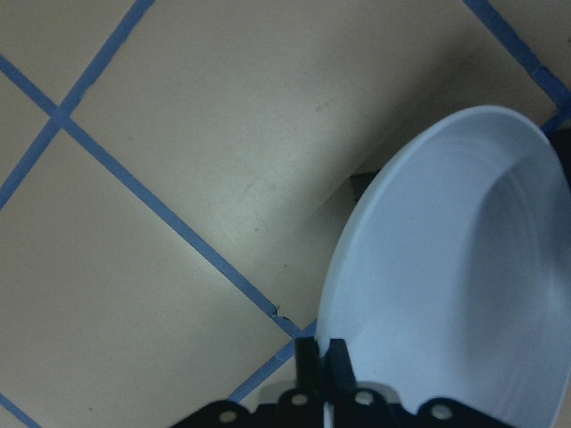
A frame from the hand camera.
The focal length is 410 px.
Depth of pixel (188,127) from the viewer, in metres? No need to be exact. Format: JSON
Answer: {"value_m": 0.28}
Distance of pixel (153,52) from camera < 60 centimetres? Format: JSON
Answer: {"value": true}
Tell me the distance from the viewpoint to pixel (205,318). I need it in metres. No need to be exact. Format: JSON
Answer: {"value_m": 0.31}
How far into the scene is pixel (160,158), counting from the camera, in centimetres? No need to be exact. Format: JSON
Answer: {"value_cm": 29}
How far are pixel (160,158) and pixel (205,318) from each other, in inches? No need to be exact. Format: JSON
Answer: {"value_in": 5}
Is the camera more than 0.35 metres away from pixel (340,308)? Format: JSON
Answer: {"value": false}
